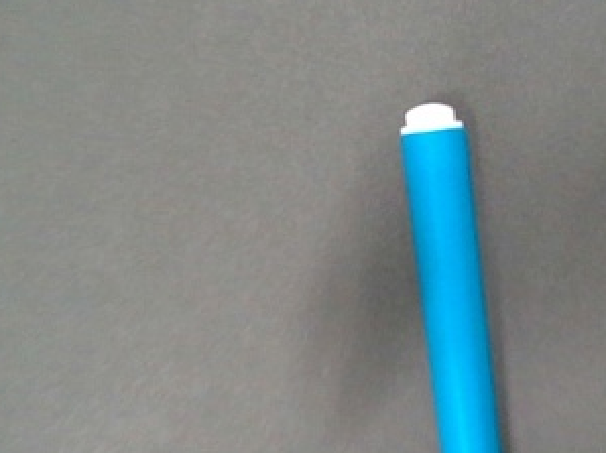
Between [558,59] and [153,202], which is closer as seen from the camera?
[558,59]

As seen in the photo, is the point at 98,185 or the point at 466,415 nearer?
the point at 466,415

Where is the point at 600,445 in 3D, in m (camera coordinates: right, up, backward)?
(0.078, -0.057, -0.193)

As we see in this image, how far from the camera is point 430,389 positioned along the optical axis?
0.656 feet

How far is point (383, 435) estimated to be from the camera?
8.00 inches

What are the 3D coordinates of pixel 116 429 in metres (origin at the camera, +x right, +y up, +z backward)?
(-0.049, -0.054, -0.216)

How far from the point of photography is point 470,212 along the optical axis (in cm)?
18.7

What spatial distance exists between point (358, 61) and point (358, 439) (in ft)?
0.317

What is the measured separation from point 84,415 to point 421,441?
0.090 metres

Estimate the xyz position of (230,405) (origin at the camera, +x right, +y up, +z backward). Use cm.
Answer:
(-1.8, -4.7, -21.0)

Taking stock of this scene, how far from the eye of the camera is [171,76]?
20.5 centimetres

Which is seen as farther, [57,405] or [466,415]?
[57,405]

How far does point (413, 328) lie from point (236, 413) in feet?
0.171

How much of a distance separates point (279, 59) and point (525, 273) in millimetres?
80

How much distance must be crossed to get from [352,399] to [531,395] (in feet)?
0.153

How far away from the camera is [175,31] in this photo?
0.204 metres

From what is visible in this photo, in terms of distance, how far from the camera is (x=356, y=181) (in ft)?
0.652

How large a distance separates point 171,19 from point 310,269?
0.227 feet

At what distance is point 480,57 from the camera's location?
0.191 meters

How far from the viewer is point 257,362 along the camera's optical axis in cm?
20.7

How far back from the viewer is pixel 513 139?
191 mm
